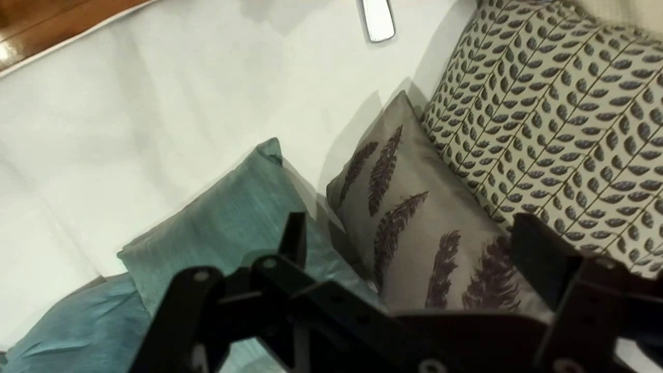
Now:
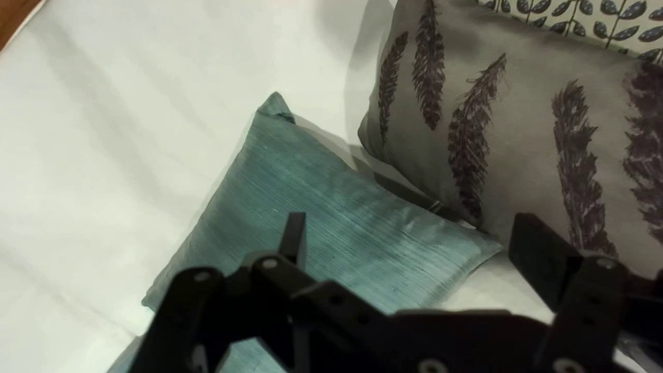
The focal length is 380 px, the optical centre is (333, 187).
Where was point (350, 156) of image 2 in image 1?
[315, 202]
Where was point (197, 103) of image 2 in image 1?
[214, 125]
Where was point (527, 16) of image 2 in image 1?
[459, 166]
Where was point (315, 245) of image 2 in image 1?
hidden
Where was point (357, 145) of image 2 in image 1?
[323, 195]
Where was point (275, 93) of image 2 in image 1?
[275, 138]
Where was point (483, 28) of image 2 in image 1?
[424, 166]
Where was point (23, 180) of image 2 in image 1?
[60, 133]
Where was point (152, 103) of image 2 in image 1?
[180, 113]
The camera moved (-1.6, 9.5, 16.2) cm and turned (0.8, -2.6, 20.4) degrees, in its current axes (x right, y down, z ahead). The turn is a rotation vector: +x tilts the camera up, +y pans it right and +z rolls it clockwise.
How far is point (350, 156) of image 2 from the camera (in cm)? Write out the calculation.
In image 1: (315, 202)
Lens distortion: small
Without the rotation = (315, 202) rotated by (-0.8, 2.6, -20.4) degrees = (339, 209)
Shift in y = 209 - 156 = 53 px
Pixels from centre = 209 - 187 = 22 px
Depth = (focal length * move down - pixels from centre * move ahead) / shift = (380 * 9.5 - 22 * 16.2) / 53 = (3610 - 356.4) / 53 = 3253.6 / 53 = 61.4 cm
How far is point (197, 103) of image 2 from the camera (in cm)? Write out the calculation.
In image 1: (214, 125)
Lens distortion: small
Without the rotation = (214, 125) rotated by (-0.8, 2.6, -20.4) degrees = (220, 173)
Shift in y = 173 - 103 = 70 px
Pixels from centre = 173 - 187 = -14 px
Depth = (focal length * move down - pixels from centre * move ahead) / shift = (380 * 9.5 - (-14) * 16.2) / 70 = (3610 - (-226.8)) / 70 = 3836.8 / 70 = 54.8 cm
